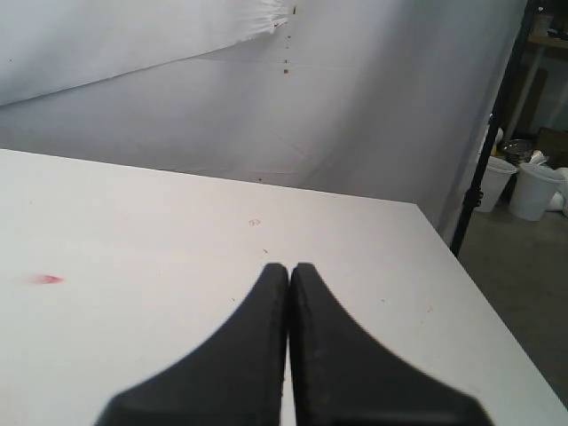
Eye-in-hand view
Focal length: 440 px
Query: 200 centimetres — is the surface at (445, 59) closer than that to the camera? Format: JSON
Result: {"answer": true}
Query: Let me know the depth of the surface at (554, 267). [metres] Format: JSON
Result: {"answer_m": 2.016}
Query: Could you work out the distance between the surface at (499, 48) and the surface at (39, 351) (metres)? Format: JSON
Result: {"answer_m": 0.969}
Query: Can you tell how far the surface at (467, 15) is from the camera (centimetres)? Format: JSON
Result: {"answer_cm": 89.6}
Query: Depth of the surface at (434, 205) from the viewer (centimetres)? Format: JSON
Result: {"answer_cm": 109.9}
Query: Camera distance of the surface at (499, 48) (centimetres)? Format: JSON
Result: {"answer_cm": 92.7}
